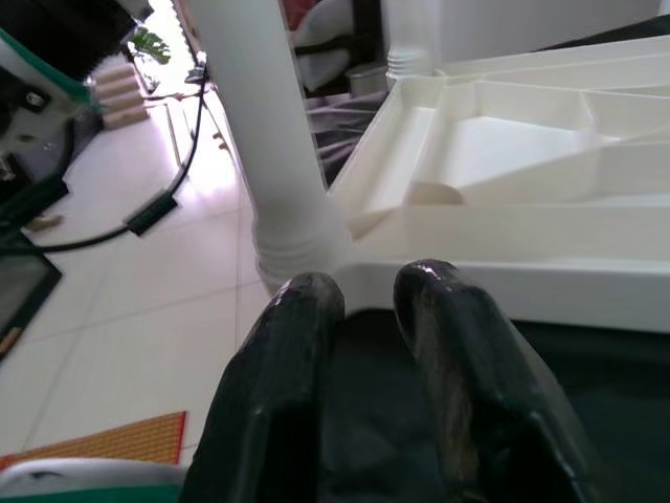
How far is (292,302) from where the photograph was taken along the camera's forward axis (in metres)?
0.076

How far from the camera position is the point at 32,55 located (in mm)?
196

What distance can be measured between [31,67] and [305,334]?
8.29 inches

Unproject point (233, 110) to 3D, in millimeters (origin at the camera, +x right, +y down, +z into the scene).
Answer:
(-43, -58, 181)

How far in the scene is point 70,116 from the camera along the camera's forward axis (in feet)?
0.718

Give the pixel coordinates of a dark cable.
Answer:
[157,211]

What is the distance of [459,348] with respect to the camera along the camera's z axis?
0.067 metres

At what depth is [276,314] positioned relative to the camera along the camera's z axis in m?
0.073

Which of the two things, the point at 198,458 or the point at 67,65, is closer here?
the point at 198,458

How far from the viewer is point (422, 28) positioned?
1.312 feet

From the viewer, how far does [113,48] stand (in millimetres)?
213

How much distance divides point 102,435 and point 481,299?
3.568 feet

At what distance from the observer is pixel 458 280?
0.267 feet

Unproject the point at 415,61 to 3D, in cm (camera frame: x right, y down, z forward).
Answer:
(7.8, -17.7, 40.4)

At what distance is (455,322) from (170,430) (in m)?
1.007

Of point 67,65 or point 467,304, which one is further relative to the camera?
point 67,65

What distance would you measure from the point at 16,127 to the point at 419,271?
221 millimetres
